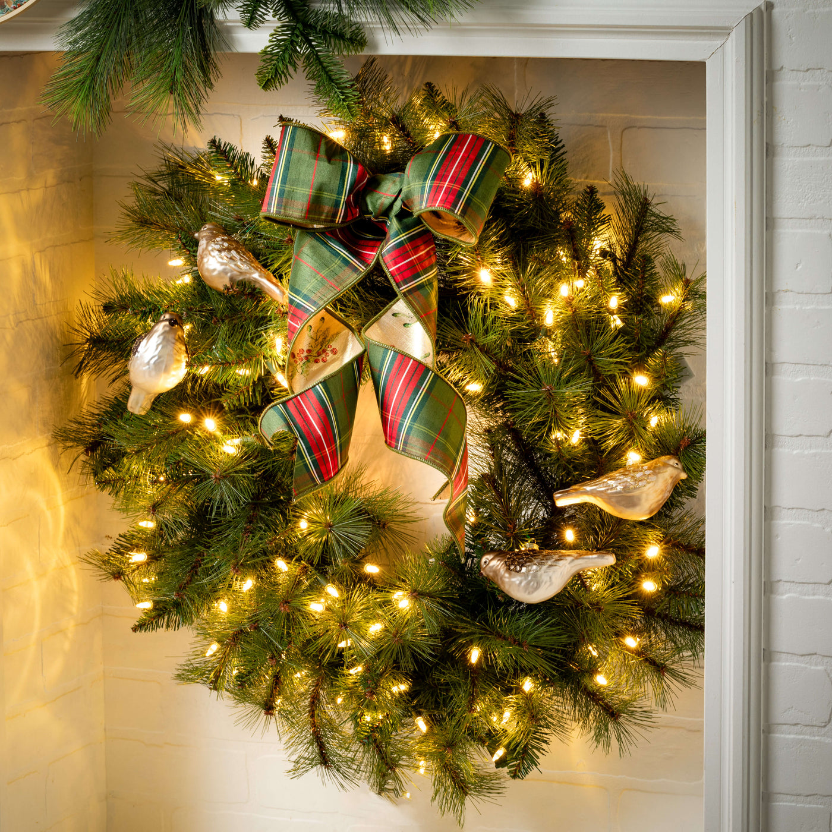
Looking through the camera, the plaid ribbon bow is about 1095 millimeters away.
Along the camera's viewing axis, the gold bird ornament at (539,571) is 1096 millimeters out.
A string stretched from the plaid ribbon bow at (403,327) to the cream bird ornament at (628,489) would measure 275 millimeters.
As far as I can tell, the green pine wreath at (342,545) is 1181 millimeters from the camera.
In camera coordinates, the cream bird ornament at (628,489) has a depth of 1081 millimeters.
Measured point to point, the gold bird ornament at (539,571) and the green pine wreath at (342,545) are 221 millimeters apart.
